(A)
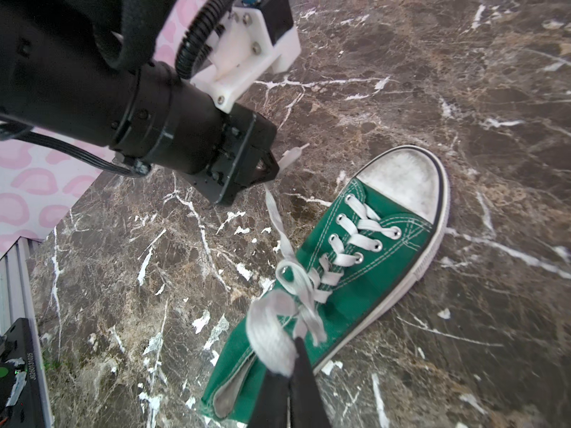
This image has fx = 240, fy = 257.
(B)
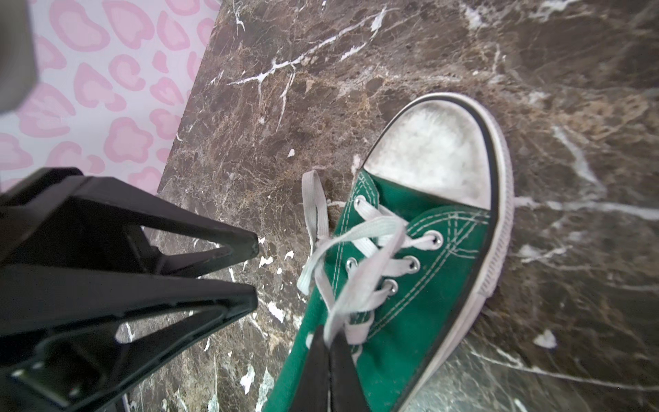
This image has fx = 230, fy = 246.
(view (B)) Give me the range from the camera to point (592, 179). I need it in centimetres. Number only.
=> 11.3
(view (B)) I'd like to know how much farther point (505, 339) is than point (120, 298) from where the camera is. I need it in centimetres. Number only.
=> 4.1
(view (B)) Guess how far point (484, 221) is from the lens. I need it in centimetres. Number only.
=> 11.0
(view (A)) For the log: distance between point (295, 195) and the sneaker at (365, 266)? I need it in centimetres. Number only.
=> 12.0
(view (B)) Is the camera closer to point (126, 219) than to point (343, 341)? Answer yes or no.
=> no
